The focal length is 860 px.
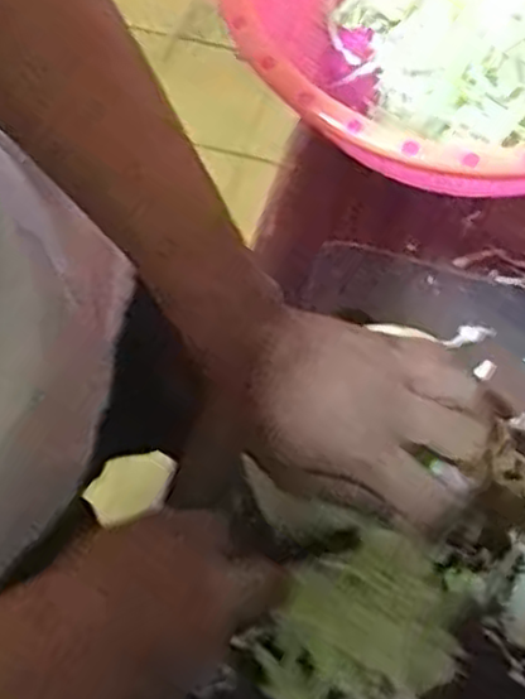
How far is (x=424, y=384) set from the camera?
0.425 metres

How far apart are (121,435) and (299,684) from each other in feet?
0.527

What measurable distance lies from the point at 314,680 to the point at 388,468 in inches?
5.70

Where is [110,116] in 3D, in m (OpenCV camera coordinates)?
(-0.068, -0.104, 0.380)

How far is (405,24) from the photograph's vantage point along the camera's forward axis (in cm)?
57.2

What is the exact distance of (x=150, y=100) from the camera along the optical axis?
15.12 inches

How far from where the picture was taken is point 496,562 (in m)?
0.504

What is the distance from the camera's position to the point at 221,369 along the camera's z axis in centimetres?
52.5

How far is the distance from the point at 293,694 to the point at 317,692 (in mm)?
12

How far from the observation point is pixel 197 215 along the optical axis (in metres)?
0.407

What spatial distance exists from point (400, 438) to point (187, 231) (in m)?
0.139

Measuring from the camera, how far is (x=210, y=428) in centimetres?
52.4

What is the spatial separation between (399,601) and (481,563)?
5.2 cm

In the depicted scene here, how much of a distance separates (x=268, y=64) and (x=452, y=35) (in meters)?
0.180

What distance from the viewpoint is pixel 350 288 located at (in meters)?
0.557

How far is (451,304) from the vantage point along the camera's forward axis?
0.541 m

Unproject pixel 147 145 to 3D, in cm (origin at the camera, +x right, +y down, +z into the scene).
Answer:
(-5.2, -9.3, 39.0)

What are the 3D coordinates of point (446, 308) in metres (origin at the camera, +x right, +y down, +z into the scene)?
(0.116, -0.027, 0.541)
